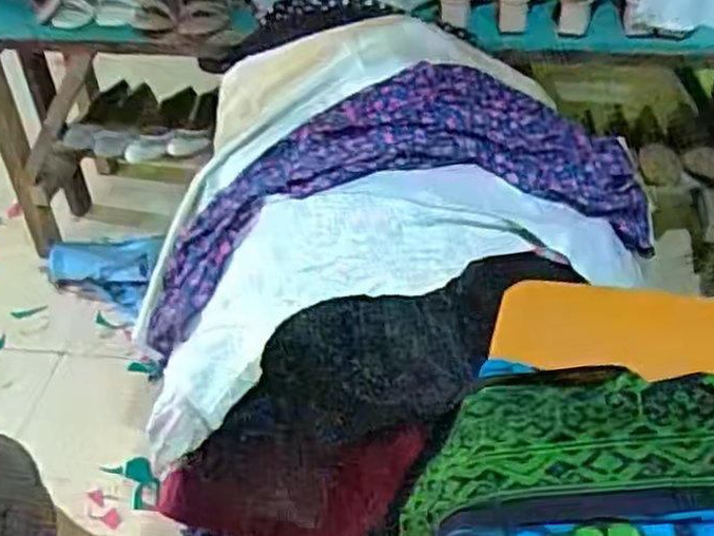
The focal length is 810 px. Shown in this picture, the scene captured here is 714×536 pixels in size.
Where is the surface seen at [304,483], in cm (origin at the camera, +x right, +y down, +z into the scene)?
(-6.0, 24.7, 92.9)

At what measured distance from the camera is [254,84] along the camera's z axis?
133.3cm

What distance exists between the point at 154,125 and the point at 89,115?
0.14 m

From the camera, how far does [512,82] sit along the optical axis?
1.23m

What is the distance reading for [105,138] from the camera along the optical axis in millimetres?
1840

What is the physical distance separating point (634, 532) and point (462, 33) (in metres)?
0.94

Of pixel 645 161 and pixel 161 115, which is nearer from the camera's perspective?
pixel 645 161

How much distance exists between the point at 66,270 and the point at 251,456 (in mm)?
1089

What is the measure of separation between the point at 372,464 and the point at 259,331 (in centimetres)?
19.6

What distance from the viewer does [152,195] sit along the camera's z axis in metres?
2.08

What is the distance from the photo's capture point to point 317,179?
104.8 cm

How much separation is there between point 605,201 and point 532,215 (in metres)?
0.16

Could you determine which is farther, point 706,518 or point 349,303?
point 349,303

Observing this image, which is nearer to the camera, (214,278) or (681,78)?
(214,278)

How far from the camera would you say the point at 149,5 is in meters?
1.50

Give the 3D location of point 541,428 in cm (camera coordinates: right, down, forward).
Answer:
(14.9, 13.0, 65.3)

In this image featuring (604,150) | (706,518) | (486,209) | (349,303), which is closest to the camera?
(706,518)

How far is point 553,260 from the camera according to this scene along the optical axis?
978mm

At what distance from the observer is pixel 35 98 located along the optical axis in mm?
1826

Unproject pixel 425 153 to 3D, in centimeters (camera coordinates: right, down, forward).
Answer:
(8.9, -14.9, 105.6)

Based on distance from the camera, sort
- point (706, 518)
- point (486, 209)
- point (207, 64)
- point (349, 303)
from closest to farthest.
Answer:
point (706, 518)
point (349, 303)
point (486, 209)
point (207, 64)

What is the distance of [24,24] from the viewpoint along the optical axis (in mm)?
1538

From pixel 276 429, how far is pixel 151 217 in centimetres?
127.1
